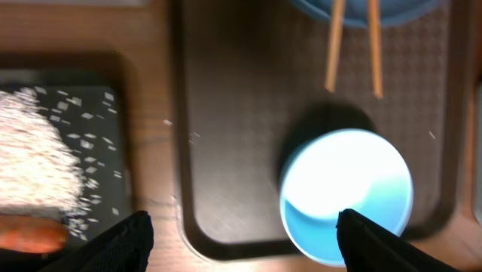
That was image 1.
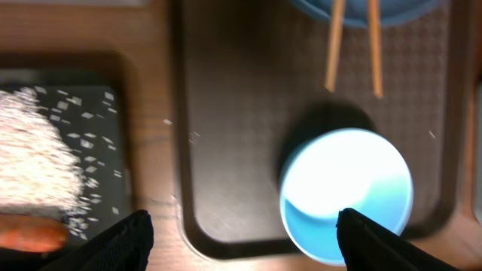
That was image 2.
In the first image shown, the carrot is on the left.
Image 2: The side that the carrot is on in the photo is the left.
